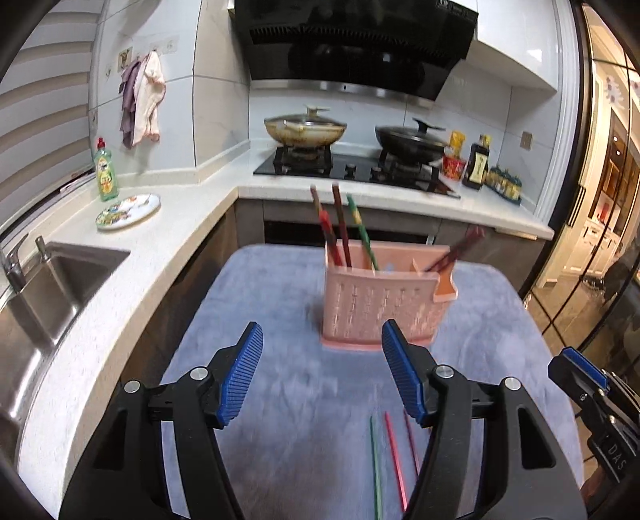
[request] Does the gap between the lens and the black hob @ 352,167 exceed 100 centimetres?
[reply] No.
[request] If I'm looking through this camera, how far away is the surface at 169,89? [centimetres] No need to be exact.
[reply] 50
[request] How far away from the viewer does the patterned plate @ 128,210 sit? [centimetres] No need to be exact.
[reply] 51
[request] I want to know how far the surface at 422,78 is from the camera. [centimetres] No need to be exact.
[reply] 81
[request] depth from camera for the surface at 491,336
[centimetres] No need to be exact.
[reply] 36
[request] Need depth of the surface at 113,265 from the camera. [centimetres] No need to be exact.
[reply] 34
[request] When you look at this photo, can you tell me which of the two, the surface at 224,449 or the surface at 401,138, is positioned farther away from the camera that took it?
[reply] surface at 401,138
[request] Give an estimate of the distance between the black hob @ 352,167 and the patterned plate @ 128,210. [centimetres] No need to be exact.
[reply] 72
